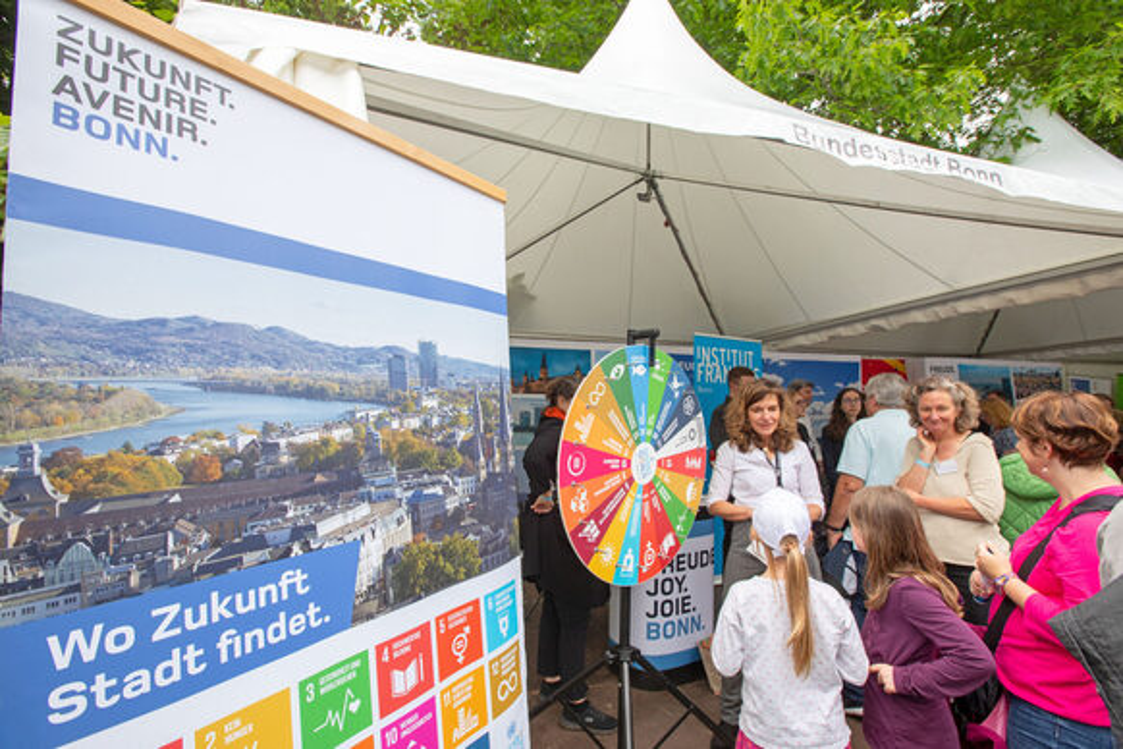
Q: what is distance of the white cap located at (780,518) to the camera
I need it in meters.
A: Roughly 1.998 m from the viewpoint.
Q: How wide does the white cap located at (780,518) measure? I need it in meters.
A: About 0.190 m across.
